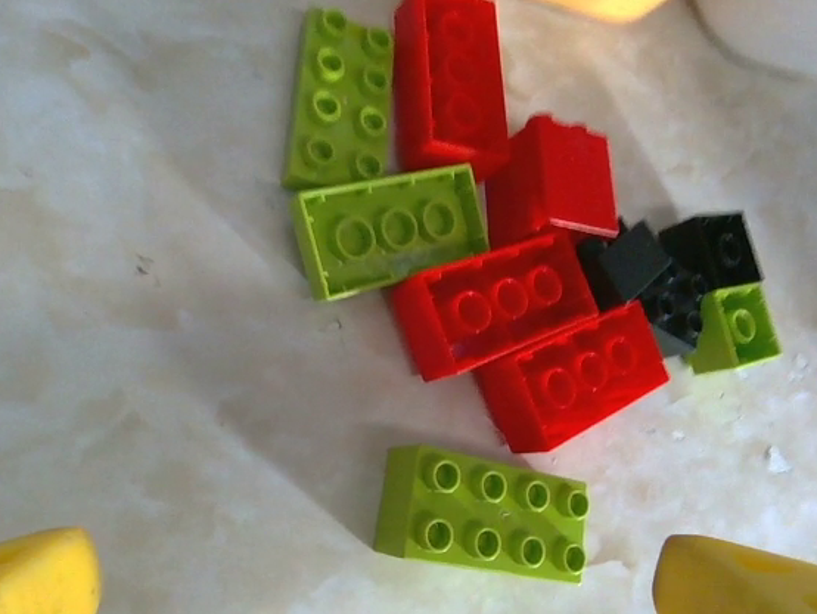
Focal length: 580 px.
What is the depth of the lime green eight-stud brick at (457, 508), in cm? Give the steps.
True size: about 6.5 cm
Endpoints: (382, 497), (584, 528)
Size in pixels = sqrt((584 - 382)^2 + (528 - 497)^2) = 204 px
Depth = focal length * true size / size in pixels = 580 * 6.5 / 204 = 18.5 cm
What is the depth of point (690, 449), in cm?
23.7
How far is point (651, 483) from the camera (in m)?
0.224
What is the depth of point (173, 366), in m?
0.159
